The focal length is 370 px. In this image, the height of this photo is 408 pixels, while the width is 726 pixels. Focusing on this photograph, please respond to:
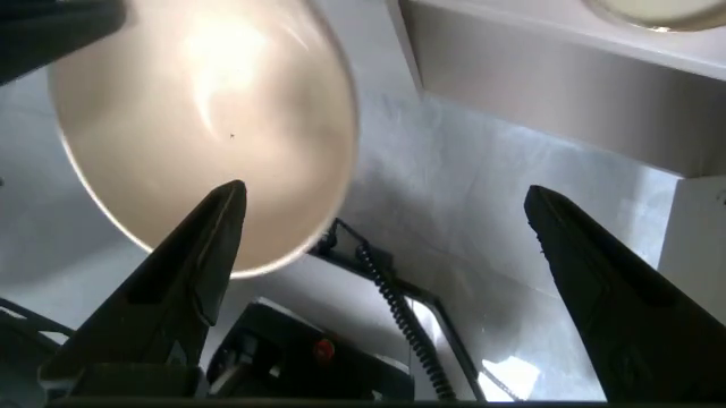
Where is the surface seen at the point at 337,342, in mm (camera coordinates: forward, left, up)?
(526, 34, -198)

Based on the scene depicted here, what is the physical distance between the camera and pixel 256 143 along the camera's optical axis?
0.23 m

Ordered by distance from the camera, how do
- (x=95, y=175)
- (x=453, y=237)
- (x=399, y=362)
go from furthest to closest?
(x=453, y=237) > (x=399, y=362) > (x=95, y=175)

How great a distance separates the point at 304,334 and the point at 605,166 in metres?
0.57

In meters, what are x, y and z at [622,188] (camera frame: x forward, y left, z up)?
(0.629, -0.447, 0.026)

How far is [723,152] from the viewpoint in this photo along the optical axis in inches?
18.46

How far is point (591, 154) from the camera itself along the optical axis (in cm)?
64.3

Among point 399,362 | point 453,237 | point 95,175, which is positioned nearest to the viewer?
point 95,175

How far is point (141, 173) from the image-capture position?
208mm

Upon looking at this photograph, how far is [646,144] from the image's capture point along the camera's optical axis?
1.691 feet

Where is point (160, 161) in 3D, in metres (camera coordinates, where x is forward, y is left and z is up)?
(0.216, 0.118, 0.025)

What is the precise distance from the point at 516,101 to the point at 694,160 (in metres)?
0.25

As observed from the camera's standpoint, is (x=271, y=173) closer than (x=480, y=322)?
Yes

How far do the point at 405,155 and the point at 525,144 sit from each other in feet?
0.71

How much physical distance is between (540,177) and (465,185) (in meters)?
0.13

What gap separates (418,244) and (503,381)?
293mm

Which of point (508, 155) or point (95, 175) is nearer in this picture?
point (95, 175)

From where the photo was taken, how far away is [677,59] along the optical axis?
10.38 inches

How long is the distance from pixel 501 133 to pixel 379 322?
1.347 ft

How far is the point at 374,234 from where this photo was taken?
727 millimetres

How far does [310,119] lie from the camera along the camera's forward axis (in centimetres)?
21.4

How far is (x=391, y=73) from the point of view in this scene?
48.9 cm

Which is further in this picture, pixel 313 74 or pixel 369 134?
pixel 369 134
